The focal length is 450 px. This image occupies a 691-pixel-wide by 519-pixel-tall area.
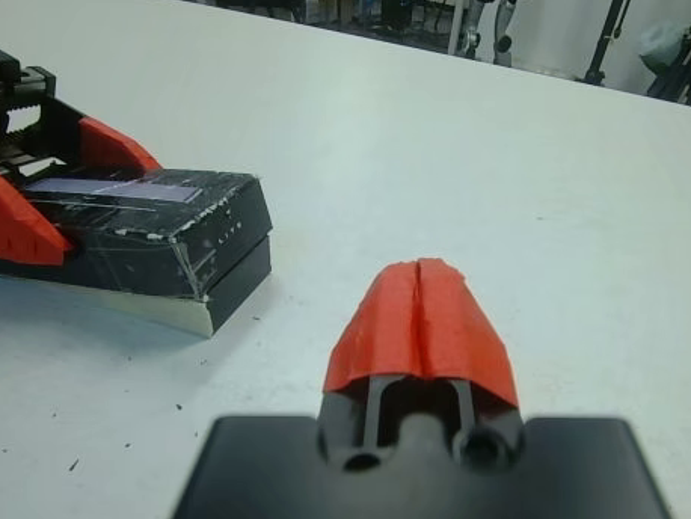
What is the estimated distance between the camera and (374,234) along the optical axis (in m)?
0.248

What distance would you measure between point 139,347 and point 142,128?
213 mm

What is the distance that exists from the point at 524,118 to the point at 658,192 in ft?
0.524

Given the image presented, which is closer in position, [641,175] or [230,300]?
[230,300]

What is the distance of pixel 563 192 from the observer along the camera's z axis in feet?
1.016

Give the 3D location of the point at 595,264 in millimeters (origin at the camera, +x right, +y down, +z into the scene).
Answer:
(139, 2, 235)

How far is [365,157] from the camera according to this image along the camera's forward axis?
33.2 cm

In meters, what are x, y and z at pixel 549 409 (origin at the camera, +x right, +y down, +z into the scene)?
(0.075, 0.055, 0.153)

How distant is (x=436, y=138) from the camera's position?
374 mm

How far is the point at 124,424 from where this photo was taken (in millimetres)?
146

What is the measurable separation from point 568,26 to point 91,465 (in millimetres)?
3293

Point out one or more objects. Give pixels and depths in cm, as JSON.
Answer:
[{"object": "box", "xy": [221, 300], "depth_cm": 18.1}]

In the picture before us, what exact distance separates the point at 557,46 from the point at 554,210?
3044 millimetres

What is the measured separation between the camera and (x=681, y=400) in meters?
0.158

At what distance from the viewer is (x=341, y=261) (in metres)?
0.225

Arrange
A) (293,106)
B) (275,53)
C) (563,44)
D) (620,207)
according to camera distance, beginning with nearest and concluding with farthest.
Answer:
(620,207), (293,106), (275,53), (563,44)

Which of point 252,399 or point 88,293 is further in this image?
point 88,293

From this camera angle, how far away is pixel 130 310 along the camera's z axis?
0.186 meters
